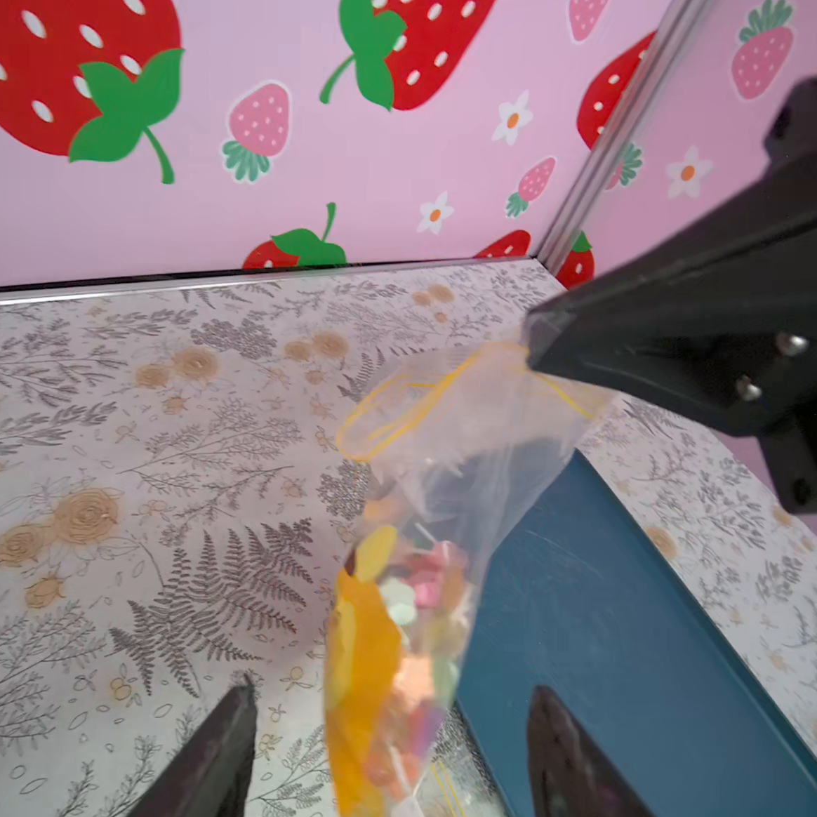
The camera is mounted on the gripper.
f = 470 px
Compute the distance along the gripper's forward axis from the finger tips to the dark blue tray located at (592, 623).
Still 22.0 cm.
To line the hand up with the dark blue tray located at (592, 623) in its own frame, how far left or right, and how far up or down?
Move the gripper 16.4 cm right and 22.0 cm down.
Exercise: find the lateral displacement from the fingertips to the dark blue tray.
16.4 cm right, approximately.
